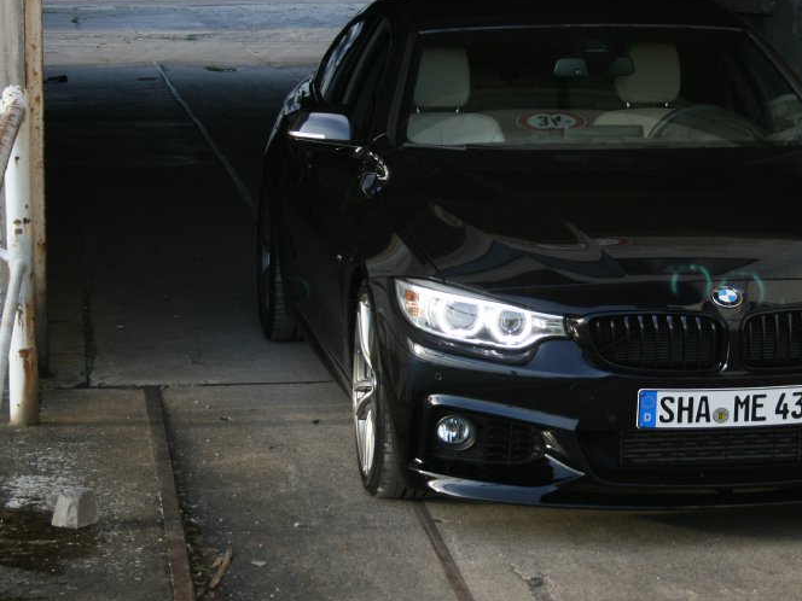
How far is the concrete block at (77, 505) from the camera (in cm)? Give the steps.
Opposite edges: (53, 509), (97, 509)
True size ≈ 12.8 cm
Apparent size = 97 − 53 = 44 px
Focal length ≈ 2710 px
Distance = focal length × true size / apparent size = 2710 × 12.8 / 44 = 788.4 cm
